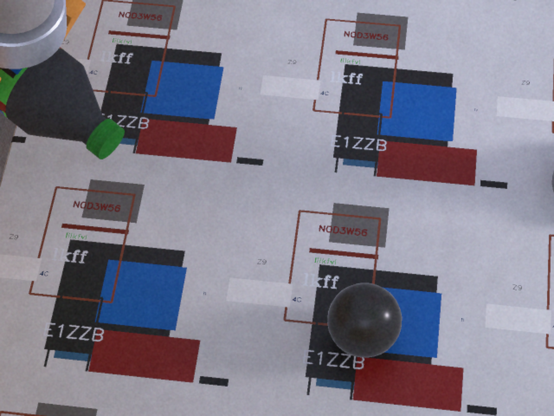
Taking depth into account, what's the distance between the bottle at 58,104 and the point at 389,315? I need it in metres. Number only.
0.35
Find the distance between the point at 523,280 and the ball at 364,320. I need it in metres. Number only.
0.18
What's the distance to the point at 523,280 from the camera position? I need it in metres. Number only.
1.33
Camera-to-bottle at 58,104 range? I need it in metres. Number only.
1.09
What's the distance to the point at 307,256 from the camera position? I need it in metres. Number only.
1.34
How far is the point at 127,153 from me, looking through this camera? I need it in metres. Number only.
1.41
